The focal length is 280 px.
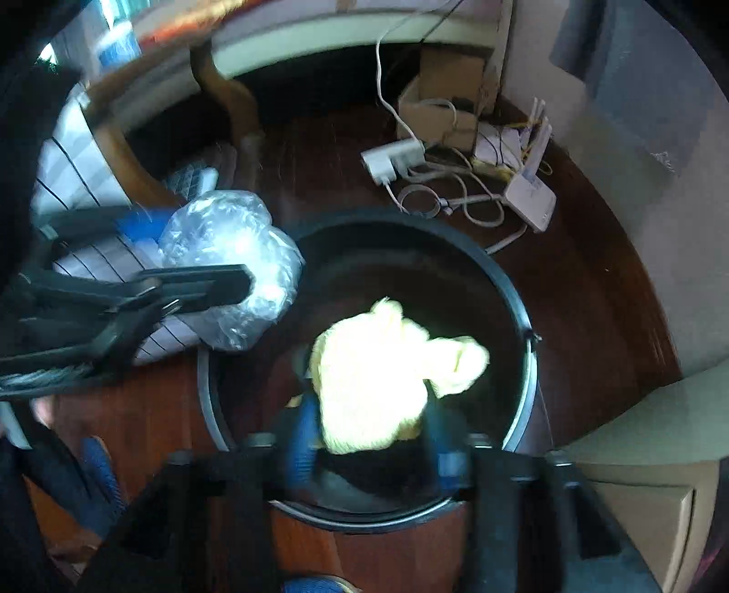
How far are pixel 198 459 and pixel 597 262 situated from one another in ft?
2.255

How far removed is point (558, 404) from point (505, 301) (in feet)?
1.047

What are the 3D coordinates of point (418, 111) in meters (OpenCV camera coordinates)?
(0.121, -0.484, 0.526)

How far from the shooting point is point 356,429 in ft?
0.348

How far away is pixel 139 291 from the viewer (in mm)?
69

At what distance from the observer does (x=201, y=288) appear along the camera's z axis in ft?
0.292

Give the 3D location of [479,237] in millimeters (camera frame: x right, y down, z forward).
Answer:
(213, -147, 487)

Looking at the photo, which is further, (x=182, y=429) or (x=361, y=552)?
(x=182, y=429)

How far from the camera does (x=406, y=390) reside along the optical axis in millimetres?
109

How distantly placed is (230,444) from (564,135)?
0.853 meters

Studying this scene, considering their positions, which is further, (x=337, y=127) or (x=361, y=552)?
(x=337, y=127)

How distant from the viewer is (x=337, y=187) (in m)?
0.575

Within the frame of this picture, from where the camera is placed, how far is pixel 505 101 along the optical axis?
0.614m

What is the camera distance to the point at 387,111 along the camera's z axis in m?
0.701

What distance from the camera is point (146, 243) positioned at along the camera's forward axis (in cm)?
19.4

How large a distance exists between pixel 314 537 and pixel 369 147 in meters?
0.832

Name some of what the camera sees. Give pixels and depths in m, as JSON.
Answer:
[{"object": "wooden chair leg", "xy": [237, 109], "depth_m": 0.473}, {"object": "crumpled yellow wad", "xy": [382, 374], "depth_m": 0.108}]

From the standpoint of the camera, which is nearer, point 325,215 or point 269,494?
point 269,494
